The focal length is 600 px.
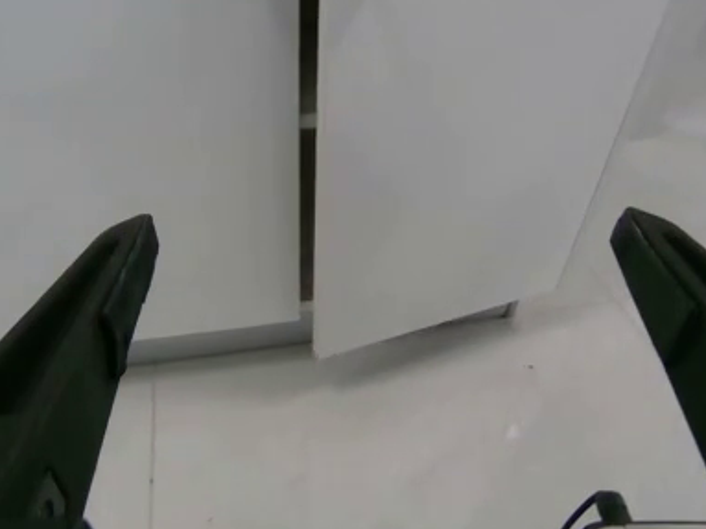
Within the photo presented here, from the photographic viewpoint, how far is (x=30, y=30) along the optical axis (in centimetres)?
51.3

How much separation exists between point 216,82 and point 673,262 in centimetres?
53.0

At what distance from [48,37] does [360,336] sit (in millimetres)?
517

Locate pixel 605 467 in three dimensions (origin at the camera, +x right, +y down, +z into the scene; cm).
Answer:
(33.3, 26.9, 79.4)

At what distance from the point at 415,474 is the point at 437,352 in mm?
201

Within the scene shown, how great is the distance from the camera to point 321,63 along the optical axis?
1.904ft

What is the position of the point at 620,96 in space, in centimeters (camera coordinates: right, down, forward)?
(30.1, -18.9, 68.5)

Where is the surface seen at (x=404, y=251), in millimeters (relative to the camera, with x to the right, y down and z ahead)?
(63, -15, 759)

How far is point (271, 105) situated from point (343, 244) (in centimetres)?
19.9

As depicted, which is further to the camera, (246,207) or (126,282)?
(246,207)

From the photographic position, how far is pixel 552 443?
0.814 metres

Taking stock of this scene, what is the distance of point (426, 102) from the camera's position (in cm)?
63.2

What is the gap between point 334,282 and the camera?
0.768 meters

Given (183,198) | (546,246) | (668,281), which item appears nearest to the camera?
(668,281)

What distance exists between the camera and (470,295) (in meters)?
0.841

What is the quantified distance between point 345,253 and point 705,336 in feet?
2.116

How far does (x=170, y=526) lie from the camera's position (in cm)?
70.2

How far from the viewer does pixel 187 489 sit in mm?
734

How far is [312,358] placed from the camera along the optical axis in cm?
88.7

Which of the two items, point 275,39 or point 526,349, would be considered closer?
point 275,39

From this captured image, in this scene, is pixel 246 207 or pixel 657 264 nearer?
pixel 657 264

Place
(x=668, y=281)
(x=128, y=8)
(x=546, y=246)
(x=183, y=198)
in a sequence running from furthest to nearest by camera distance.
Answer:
(x=546, y=246) → (x=183, y=198) → (x=128, y=8) → (x=668, y=281)

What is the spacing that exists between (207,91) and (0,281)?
12.96 inches
